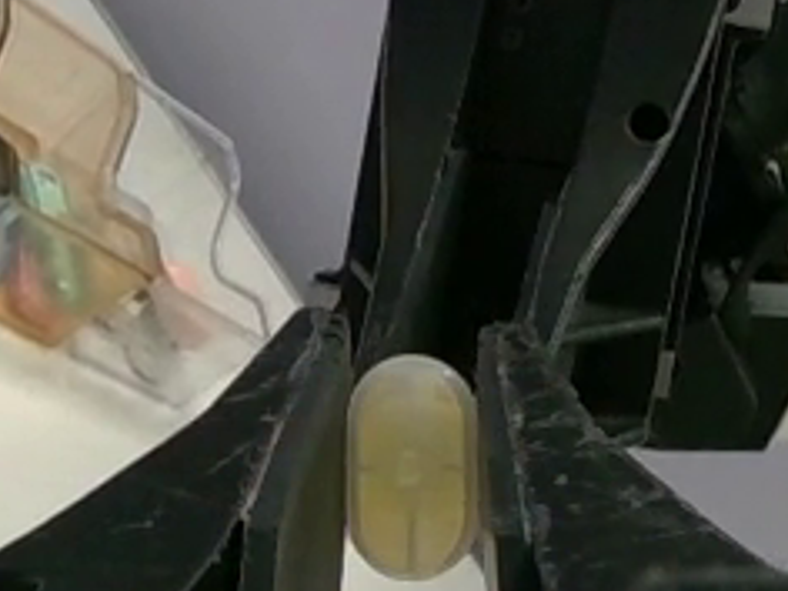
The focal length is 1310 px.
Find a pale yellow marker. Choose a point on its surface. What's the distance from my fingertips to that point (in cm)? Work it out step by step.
Where the fingertips would meet: pixel (415, 342), depth ~ 14.9 cm
Pale yellow marker: pixel (409, 415), depth ~ 14.8 cm
Ahead = object depth - fingertip depth = 14.8 - 14.9 = -0.1 cm
Right of the fingertips ~ -0.1 cm
Down from the fingertips ~ 0.8 cm
Straight-line distance = sqrt(ahead**2 + right**2 + down**2) = sqrt((-0.1)**2 + (-0.1)**2 + 0.8**2) = 0.8 cm
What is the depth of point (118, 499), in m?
0.09
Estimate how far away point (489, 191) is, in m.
0.25
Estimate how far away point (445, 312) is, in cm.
22.9
